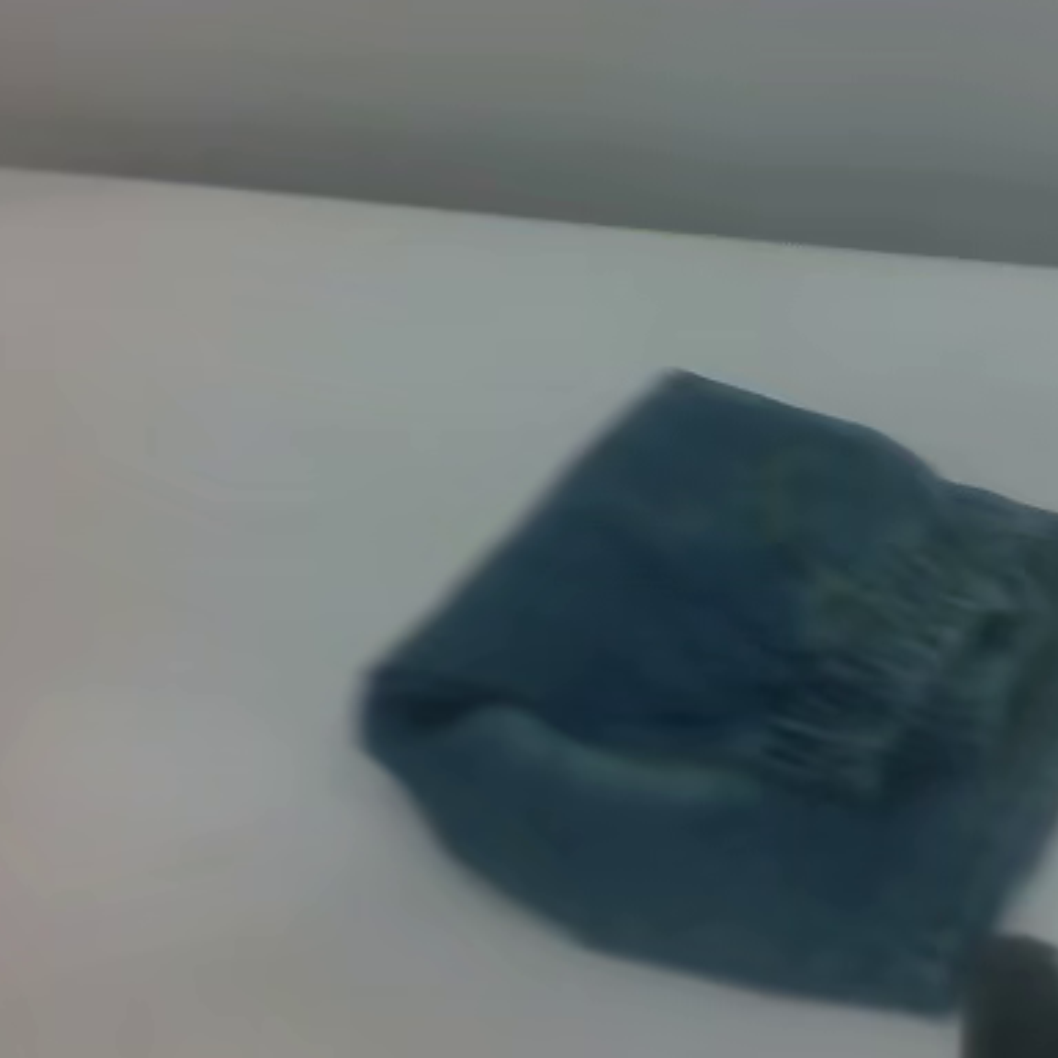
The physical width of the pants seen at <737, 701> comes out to 9.8 inches.
